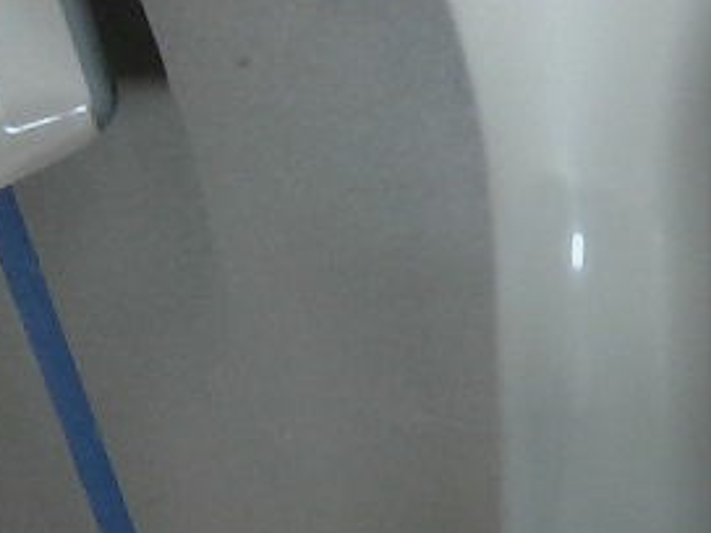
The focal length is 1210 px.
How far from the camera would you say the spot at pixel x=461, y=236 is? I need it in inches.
8.2 inches
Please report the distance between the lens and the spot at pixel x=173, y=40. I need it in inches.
8.6 inches
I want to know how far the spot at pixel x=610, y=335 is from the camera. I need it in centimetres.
11.7 centimetres
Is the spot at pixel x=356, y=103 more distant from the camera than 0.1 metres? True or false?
true
